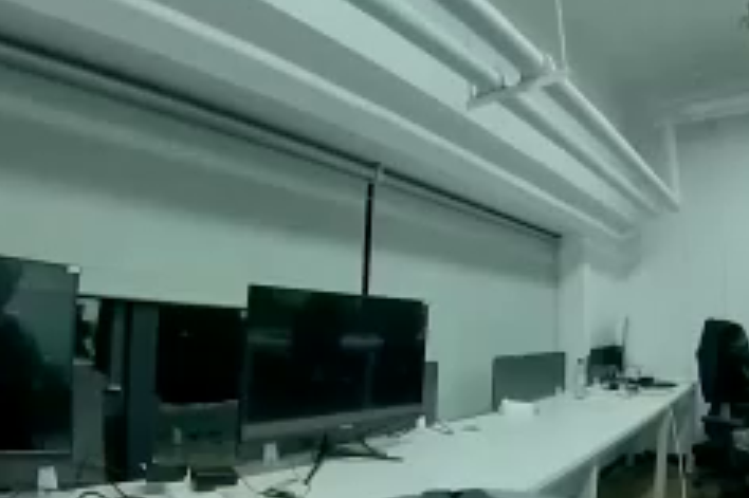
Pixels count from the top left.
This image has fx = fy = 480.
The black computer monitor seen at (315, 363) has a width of 0.360 meters.
